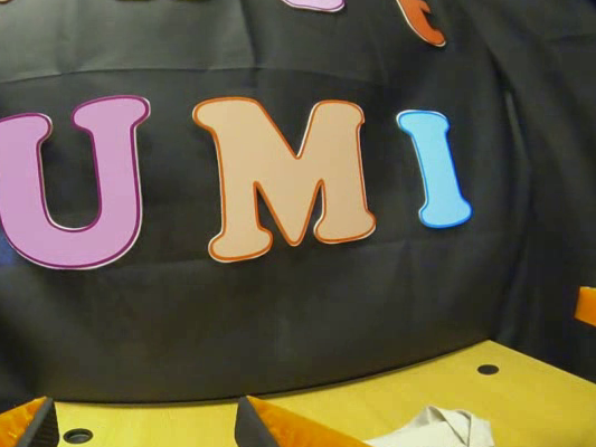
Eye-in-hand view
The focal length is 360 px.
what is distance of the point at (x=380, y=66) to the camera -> I'd say 75.1 centimeters.
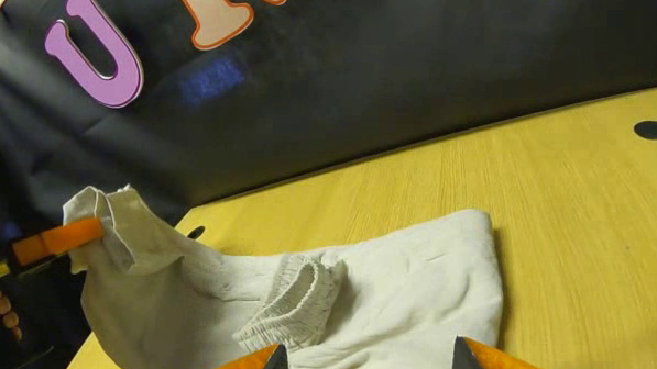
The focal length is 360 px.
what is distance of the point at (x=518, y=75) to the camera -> I'd say 48.1 centimeters.
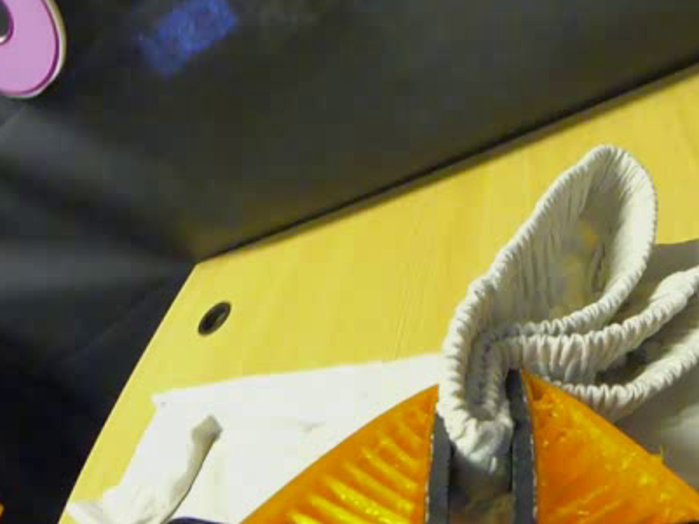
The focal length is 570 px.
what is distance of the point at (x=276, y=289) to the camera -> I'd say 56.8 centimeters.
